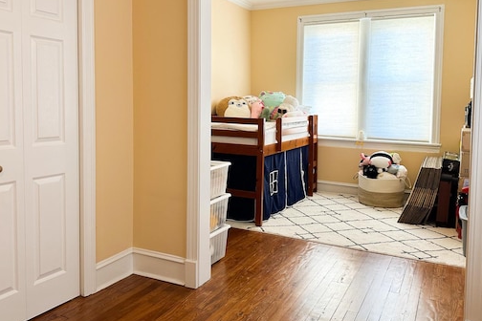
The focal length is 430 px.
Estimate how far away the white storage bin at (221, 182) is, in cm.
322.5
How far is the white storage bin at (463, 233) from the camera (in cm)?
259.5
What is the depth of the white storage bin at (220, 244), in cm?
319.7
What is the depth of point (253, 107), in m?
4.988
